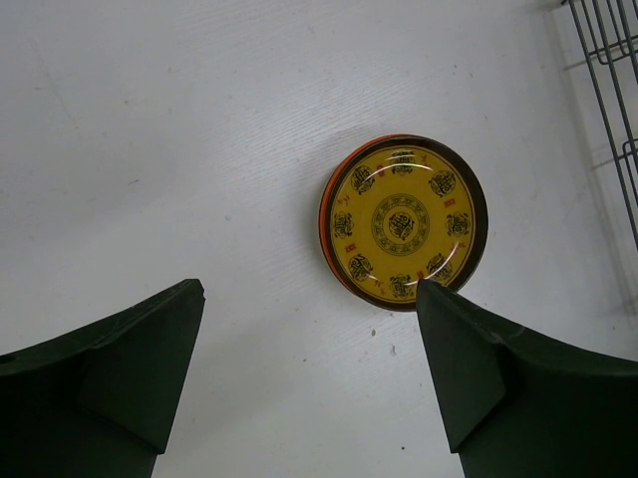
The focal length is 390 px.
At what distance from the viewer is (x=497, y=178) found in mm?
393

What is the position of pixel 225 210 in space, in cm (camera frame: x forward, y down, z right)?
(33.6, -3.0, -8.3)

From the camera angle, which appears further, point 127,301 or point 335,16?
point 335,16

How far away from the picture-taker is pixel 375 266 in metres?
0.34

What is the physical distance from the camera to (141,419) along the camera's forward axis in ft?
0.33

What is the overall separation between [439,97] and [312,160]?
0.14 metres

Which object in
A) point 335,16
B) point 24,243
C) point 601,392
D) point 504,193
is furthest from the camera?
point 504,193

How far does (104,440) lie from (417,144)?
0.31m

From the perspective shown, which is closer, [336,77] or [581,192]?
[336,77]

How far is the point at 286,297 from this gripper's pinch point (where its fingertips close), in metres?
0.21

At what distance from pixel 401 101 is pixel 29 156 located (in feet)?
1.04

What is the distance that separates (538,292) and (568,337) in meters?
0.07

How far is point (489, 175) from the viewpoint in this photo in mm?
391

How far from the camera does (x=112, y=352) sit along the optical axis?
8.7 cm

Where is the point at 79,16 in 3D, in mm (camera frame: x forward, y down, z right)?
(303, -180, -190)

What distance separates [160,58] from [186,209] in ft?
0.41

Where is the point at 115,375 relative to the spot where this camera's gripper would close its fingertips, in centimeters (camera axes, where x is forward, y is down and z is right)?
(-6.1, 1.4, -4.1)

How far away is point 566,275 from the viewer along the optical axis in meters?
0.42

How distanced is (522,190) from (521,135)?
2.20 inches

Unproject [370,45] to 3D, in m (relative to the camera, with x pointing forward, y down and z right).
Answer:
(0.356, -0.184, 0.045)

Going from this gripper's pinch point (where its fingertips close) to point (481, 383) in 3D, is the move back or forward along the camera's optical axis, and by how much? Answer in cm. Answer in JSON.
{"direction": "back", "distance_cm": 6.1}

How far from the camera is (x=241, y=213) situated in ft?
1.11

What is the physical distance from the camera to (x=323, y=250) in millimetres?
322

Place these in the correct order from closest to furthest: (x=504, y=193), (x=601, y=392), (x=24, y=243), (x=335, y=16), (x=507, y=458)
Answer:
(x=601, y=392), (x=507, y=458), (x=24, y=243), (x=335, y=16), (x=504, y=193)

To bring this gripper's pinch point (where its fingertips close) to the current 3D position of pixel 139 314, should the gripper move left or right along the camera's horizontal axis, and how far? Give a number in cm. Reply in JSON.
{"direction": "left", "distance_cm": 4.4}

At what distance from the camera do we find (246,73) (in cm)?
33.4

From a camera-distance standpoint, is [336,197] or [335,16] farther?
[335,16]
